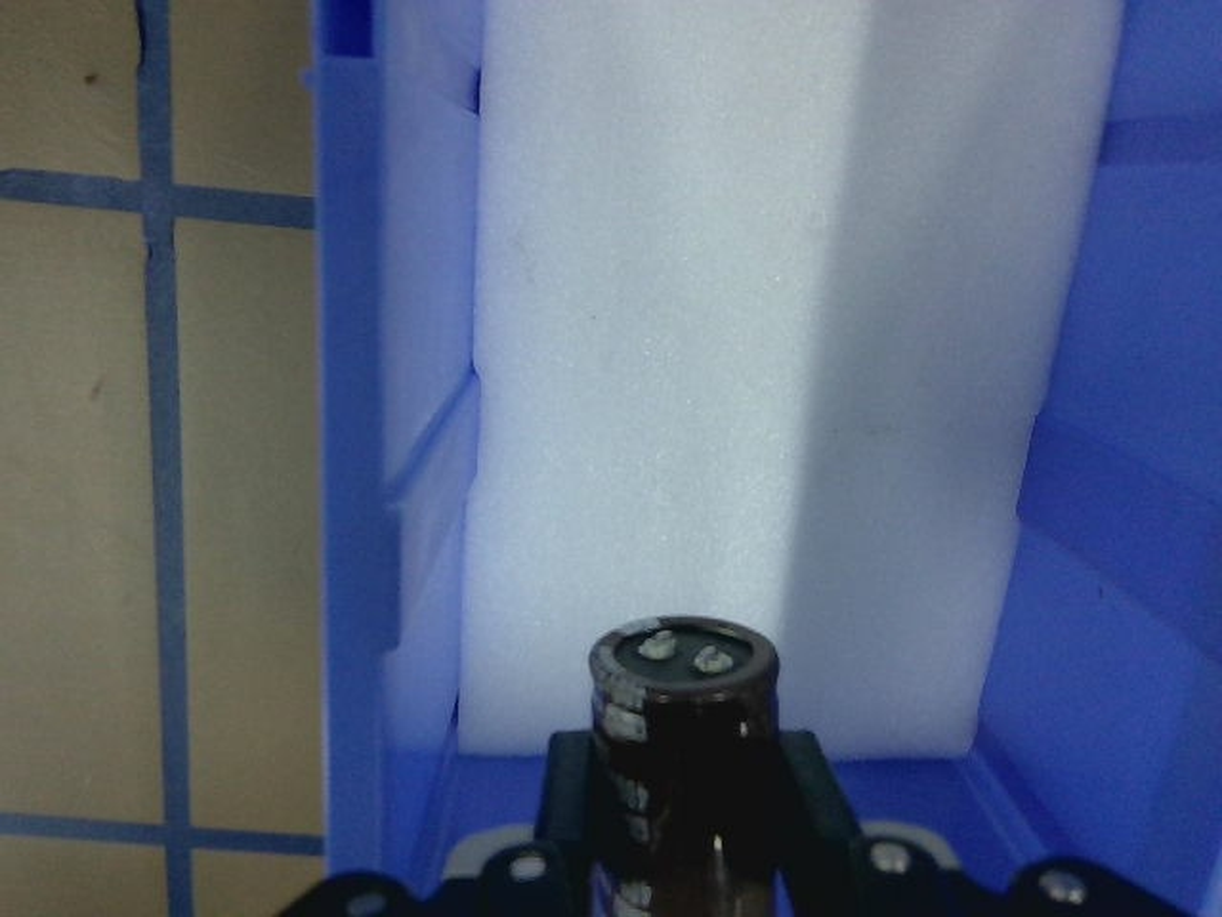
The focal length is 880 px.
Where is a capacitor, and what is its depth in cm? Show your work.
Pixel: (684, 686)
Edges: (600, 767), (774, 767)
Size in pixels = 774 - 600 = 174 px
Actual size ≈ 2.7 cm
Depth = focal length * actual size / size in pixels = 880 * 2.7 / 174 = 13.7 cm
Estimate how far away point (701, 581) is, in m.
0.315
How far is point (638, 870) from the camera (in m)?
0.136
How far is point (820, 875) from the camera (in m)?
0.110
